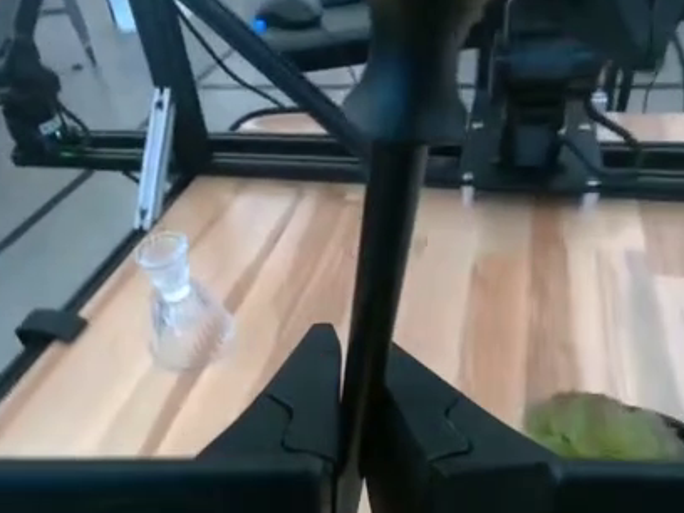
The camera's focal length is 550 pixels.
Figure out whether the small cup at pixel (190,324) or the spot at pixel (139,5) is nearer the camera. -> small cup at pixel (190,324)
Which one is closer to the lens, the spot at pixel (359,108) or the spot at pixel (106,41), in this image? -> spot at pixel (359,108)
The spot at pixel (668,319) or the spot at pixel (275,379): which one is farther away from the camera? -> spot at pixel (668,319)
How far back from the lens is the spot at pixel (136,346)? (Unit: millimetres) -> 417
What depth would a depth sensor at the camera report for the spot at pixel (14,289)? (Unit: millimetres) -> 1734
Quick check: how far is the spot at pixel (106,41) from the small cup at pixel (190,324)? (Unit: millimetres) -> 3377
